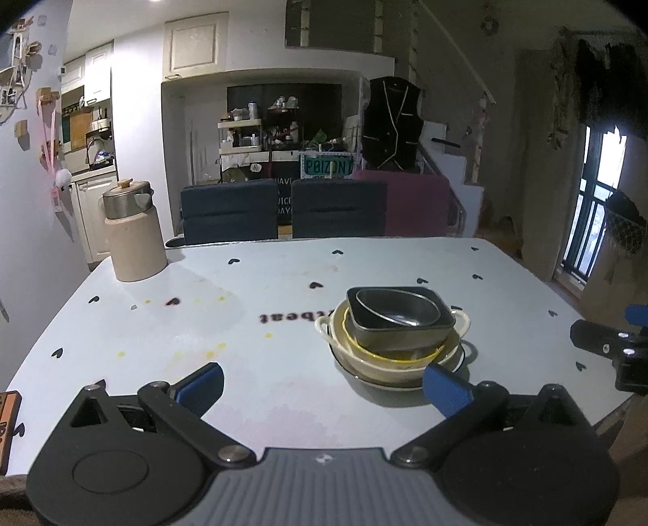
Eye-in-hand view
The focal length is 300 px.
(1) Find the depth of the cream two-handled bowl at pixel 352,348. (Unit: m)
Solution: Approximately 0.380 m.
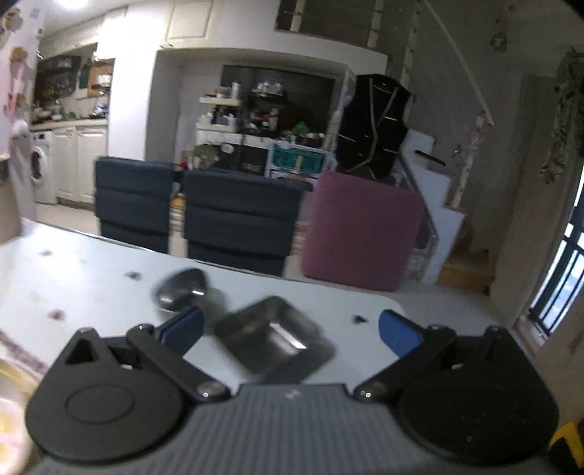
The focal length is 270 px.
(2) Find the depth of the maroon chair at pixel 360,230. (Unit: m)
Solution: Approximately 1.785 m.
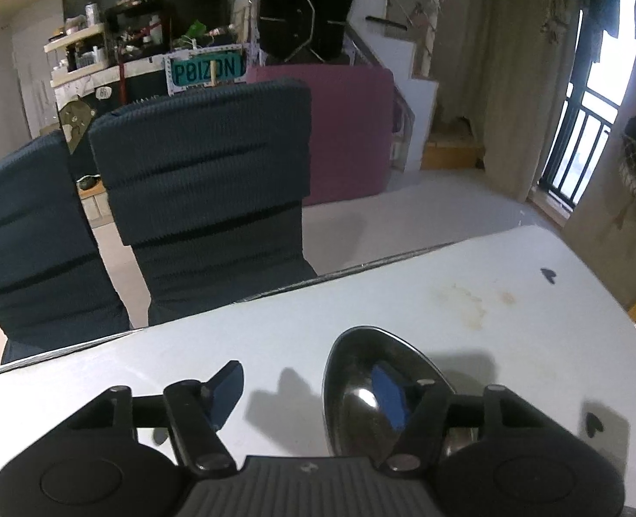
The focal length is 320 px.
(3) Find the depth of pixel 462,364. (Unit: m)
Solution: Approximately 0.234 m.
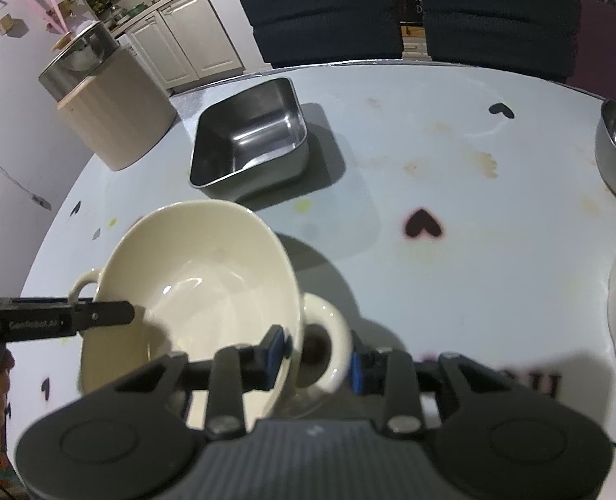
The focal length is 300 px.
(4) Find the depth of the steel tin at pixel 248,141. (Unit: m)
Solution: Approximately 0.318 m.
